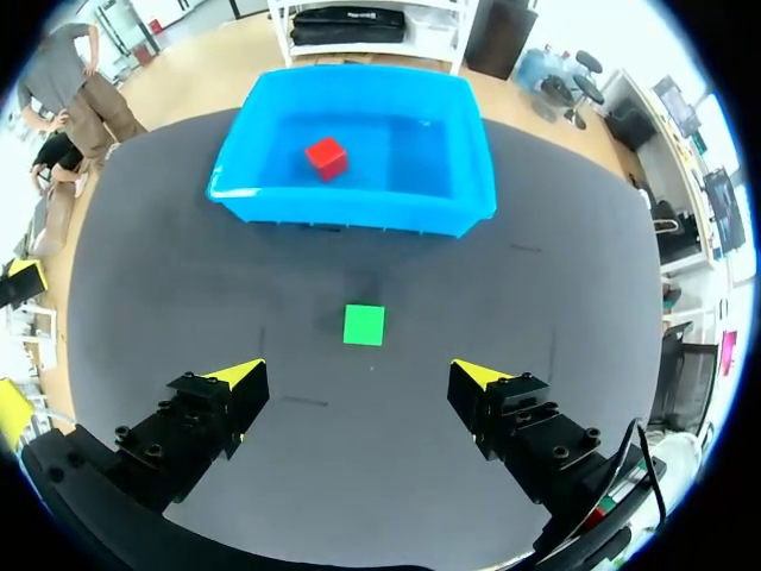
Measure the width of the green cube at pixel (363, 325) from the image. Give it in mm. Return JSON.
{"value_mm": 32}

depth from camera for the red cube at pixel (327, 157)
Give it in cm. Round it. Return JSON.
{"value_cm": 21}

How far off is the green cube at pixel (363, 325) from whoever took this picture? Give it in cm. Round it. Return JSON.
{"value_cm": 19}

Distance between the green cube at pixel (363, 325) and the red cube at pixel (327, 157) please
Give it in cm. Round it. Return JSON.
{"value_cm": 15}

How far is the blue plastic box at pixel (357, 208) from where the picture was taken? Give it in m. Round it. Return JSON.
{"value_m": 0.19}

